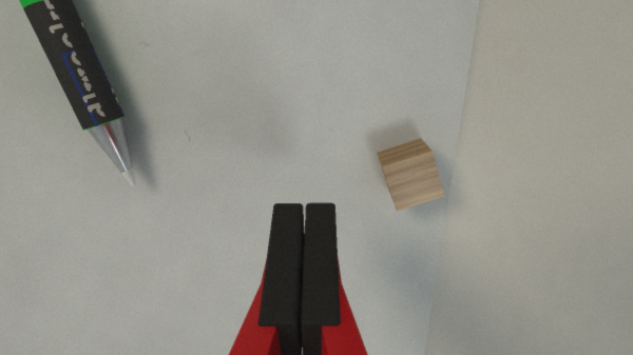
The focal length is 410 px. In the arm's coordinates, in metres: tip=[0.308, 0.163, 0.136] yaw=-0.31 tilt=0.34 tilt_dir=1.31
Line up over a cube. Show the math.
Cube: at (410, 174)
Spot straight below the gripper: (312, 174)
Gap right in the image ≈ 0.038 m
Gap up in the image ≈ 0.007 m
Image right, in the arm's axes = (cos(yaw), sin(yaw)) = (cos(-0.31), sin(-0.31)) = (0.952, -0.305)
Image up, in the arm's axes = (-sin(yaw), cos(yaw)) = (0.305, 0.952)
Move = gap right * image right + gap up * image up = 0.038 * (0.952, -0.305) + 0.007 * (0.305, 0.952) = (0.038, -0.005) m
New position = tip + move = (0.308, 0.163) + (0.038, -0.005) = (0.346, 0.158) m
Distance to move = sqrt(0.038^2 + (-0.005)^2) = 0.038 m
Lined up before moving (within 0.02 m)? 0.038 >= 0.02, so no
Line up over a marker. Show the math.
Marker: at (60, 32)
Spot straight below the gripper: (312, 174)
Gap right in the image ≈ -0.087 m
Gap up in the image ≈ 0.057 m
Image right, in the arm's axes = (cos(yaw), sin(yaw)) = (cos(-0.31), sin(-0.31)) = (0.952, -0.305)
Image up, in the arm's axes = (-sin(yaw), cos(yaw)) = (0.305, 0.952)
Move = gap right * image right + gap up * image up = -0.087 * (0.952, -0.305) + 0.057 * (0.305, 0.952) = (-0.065, 0.081) m
New position = tip + move = (0.308, 0.163) + (-0.065, 0.081) = (0.243, 0.244) m
Distance to move = sqrt((-0.065)^2 + 0.081^2) = 0.104 m
Lined up before moving (within 0.02 m)? 0.104 >= 0.02, so no
